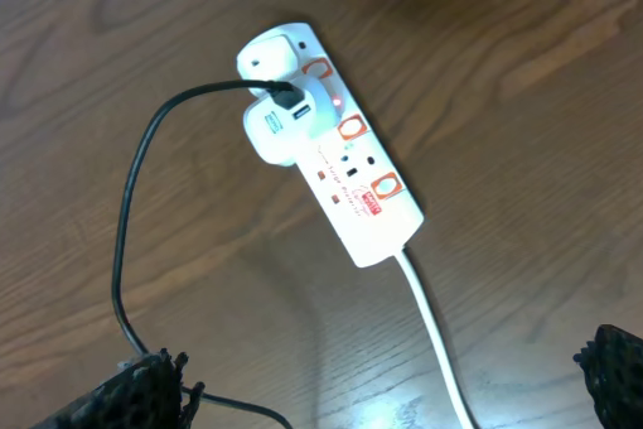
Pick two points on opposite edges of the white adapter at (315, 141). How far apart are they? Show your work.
Actual size ~ 20.7 cm
Edges: (253, 39), (386, 257)
Apparent size = sqrt((386 - 253)**2 + (257 - 39)**2) = 255 px
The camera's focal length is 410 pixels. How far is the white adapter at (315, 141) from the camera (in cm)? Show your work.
Distance = focal length * actual size / apparent size = 410 * 20.7 / 255 = 33.3 cm
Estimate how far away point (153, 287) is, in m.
0.38
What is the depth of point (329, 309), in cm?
35.2
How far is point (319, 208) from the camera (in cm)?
35.1
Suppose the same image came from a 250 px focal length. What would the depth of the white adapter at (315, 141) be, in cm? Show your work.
Distance = focal length * actual size / apparent size = 250 * 20.7 / 255 = 20.3 cm
